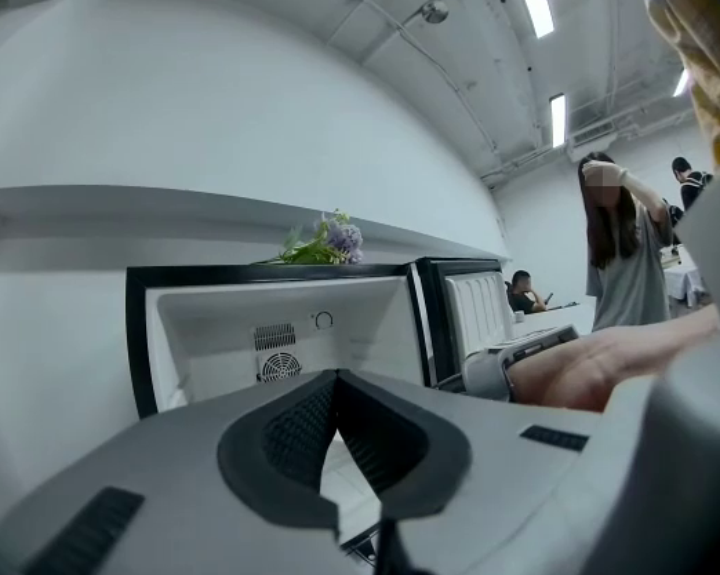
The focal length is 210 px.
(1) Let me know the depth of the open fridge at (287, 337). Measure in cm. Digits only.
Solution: 42.2
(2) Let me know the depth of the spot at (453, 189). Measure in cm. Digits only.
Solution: 172.1
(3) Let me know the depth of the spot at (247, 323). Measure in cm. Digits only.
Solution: 37.5
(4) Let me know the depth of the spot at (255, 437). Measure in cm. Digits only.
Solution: 5.3
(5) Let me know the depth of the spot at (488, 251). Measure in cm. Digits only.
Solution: 221.9
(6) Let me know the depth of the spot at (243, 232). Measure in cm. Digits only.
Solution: 54.3
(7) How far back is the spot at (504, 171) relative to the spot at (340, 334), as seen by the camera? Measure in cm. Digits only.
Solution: 288.4
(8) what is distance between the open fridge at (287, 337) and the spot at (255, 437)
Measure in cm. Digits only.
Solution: 39.3
